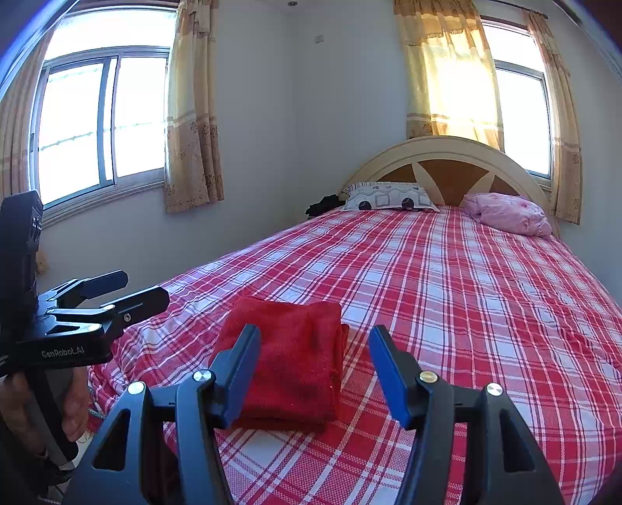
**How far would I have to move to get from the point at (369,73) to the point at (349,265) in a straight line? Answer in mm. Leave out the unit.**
1888

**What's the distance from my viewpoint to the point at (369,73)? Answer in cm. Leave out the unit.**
151.0

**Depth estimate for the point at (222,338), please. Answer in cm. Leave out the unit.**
32.9

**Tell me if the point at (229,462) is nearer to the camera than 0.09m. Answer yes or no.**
No.

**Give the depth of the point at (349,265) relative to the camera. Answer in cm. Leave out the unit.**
70.6

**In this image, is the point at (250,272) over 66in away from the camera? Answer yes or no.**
No.

